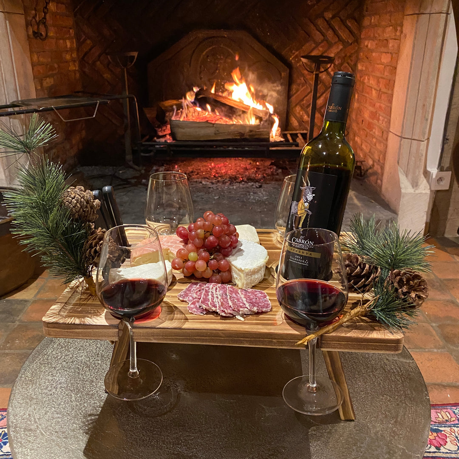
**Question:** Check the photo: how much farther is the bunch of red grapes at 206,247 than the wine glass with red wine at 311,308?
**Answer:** Around 168 millimetres.

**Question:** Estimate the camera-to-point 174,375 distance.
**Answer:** Around 988 millimetres.

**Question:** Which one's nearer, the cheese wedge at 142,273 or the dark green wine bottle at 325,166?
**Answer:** The cheese wedge.

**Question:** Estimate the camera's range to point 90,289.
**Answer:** Around 975 millimetres.

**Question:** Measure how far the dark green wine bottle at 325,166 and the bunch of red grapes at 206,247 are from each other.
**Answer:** Around 215 millimetres.

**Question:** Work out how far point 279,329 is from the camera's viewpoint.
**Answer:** Around 898 millimetres.

